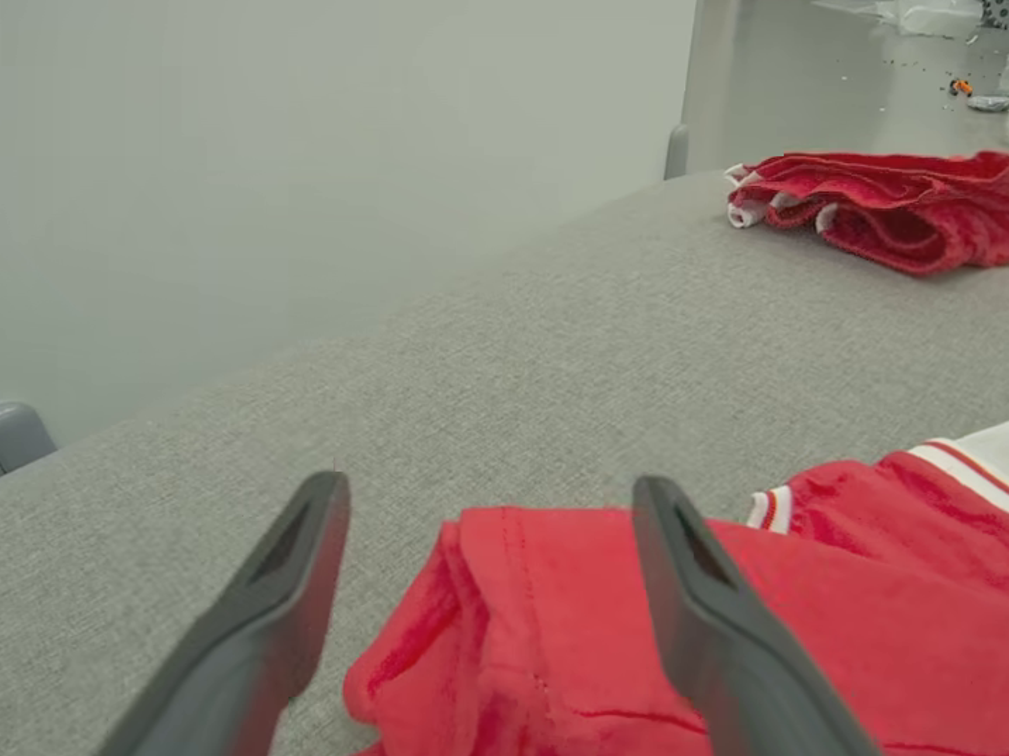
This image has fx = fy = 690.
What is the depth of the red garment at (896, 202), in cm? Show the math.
Real size ≈ 6.0 cm
Endpoints: (896, 155), (898, 269)
Size in pixels = √((898 − 896)² + (269 − 155)²) = 114 px
Distance from the camera = focal length × real size ÷ size in pixels = 690 × 6.0 ÷ 114 = 36.3 cm
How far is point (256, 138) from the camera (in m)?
0.595
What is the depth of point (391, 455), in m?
0.270
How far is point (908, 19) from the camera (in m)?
2.590
